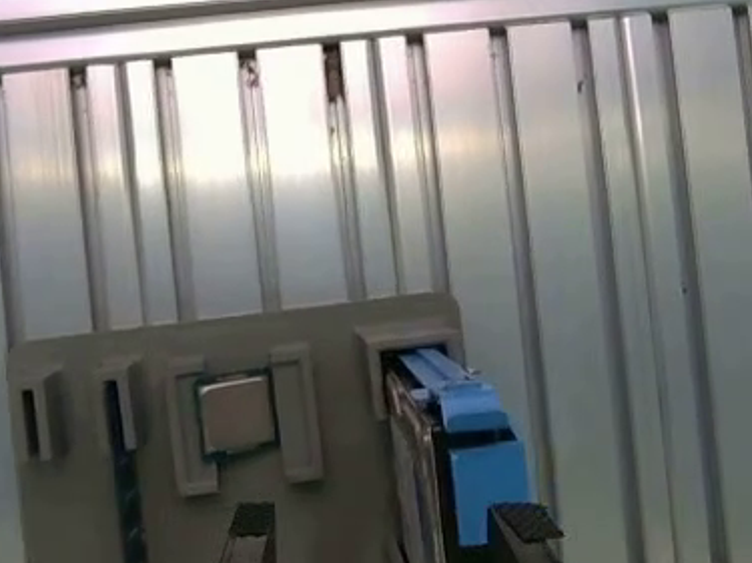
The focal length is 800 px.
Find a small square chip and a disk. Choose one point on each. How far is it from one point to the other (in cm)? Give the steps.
Small square chip: at (233, 417), depth: about 35.4 cm
Disk: at (456, 429), depth: about 21.2 cm
Offset across the image: about 8.3 cm
Depth offset = 35.4 - 21.2 = 14.2 cm
Total distance = sqrt(offset across the image^2 + depth offset^2) = sqrt(8.3^2 + 14.2^2) = 16.4 cm
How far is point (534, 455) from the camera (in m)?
0.377
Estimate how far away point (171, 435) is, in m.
0.354
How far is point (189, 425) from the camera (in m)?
0.354
